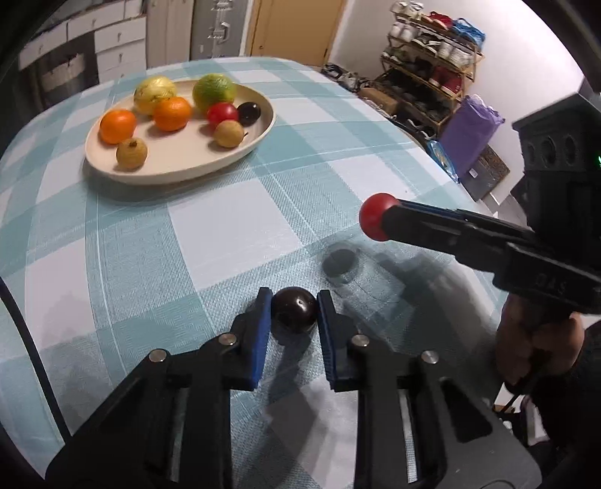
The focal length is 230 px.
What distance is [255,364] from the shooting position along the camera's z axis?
7.0 cm

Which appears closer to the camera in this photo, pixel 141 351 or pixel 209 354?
pixel 209 354

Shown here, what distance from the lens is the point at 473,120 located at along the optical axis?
2.989 ft

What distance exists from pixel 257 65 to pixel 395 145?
328 mm

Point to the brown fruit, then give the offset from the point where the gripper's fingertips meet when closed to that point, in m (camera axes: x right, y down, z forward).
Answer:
(132, 153), offset (-0.129, -0.100, 0.012)

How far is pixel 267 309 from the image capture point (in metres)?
0.106

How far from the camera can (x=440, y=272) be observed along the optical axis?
0.570 feet

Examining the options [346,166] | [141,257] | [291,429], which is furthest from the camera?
[346,166]

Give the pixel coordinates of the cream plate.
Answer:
(256, 138)

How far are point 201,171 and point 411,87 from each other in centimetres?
177.4

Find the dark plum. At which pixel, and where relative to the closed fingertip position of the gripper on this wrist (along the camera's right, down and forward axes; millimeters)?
(294, 309), offset (0, 2, -20)

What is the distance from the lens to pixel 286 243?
0.157m

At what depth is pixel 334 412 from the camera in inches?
3.93

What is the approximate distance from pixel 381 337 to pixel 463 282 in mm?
114

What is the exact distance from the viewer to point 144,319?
10.6cm

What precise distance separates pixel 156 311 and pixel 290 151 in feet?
0.594

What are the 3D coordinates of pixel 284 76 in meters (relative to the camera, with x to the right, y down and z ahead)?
(-0.018, -0.294, 0.356)

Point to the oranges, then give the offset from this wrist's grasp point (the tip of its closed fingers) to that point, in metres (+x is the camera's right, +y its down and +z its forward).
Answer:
(171, 113), offset (-0.117, -0.151, 0.044)

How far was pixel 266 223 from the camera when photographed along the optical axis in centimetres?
16.2

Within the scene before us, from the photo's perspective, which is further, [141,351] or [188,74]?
[188,74]

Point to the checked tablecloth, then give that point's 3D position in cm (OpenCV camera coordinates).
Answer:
(233,211), at (-4.4, -1.8, 16.2)

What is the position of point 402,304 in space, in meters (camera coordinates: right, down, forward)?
(0.077, 0.050, 0.148)
